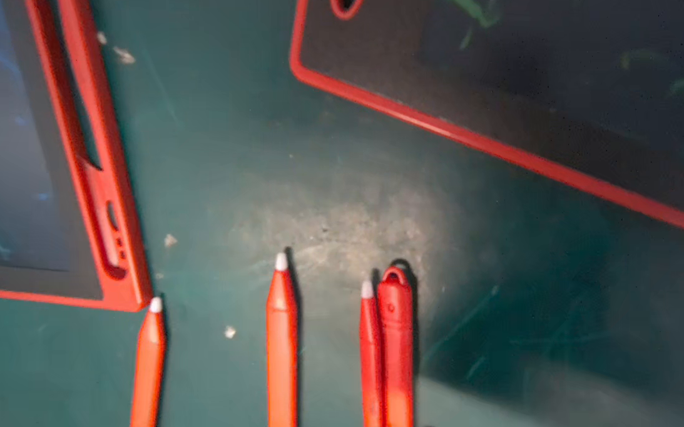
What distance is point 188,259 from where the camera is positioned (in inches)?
5.21

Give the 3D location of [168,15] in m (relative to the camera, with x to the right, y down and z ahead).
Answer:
(-0.043, -0.046, 0.113)

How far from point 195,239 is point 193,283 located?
14 mm

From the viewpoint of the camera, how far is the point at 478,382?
106 mm

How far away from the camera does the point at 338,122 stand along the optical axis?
0.337ft

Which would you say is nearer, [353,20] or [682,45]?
[682,45]

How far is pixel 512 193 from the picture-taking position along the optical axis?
9.1 centimetres

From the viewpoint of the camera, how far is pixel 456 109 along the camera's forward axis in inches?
3.55

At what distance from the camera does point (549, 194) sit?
88mm

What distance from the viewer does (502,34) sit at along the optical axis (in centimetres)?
8.3

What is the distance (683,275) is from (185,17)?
5.04 inches

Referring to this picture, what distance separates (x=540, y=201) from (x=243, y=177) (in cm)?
7.6

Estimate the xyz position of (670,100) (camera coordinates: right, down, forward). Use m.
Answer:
(0.063, -0.020, 0.074)

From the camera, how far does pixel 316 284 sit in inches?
4.61

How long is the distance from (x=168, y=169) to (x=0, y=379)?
0.431 feet

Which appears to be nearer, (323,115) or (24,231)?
(323,115)

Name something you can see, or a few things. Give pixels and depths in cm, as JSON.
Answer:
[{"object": "mat", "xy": [634, 391], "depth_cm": 9.1}, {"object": "red stylus", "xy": [397, 363], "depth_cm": 10.9}]
